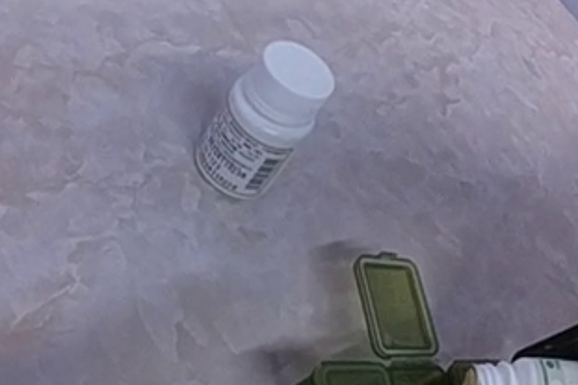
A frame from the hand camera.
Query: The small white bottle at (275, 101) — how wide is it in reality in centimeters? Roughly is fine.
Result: Roughly 3 cm.
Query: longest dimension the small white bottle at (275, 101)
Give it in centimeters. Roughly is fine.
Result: Roughly 6 cm.
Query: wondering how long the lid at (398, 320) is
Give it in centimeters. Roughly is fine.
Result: Roughly 4 cm.
